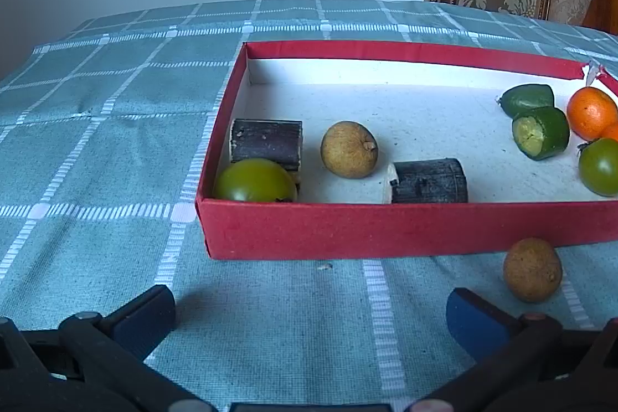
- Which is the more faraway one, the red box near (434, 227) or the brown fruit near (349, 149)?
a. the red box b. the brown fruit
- b. the brown fruit
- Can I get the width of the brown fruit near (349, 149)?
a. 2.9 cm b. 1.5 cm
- a. 2.9 cm
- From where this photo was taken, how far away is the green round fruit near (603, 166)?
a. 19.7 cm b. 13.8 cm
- a. 19.7 cm
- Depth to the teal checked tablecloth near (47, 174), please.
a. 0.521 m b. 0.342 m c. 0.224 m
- c. 0.224 m
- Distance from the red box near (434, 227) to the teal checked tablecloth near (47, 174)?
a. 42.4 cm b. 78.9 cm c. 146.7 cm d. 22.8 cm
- d. 22.8 cm
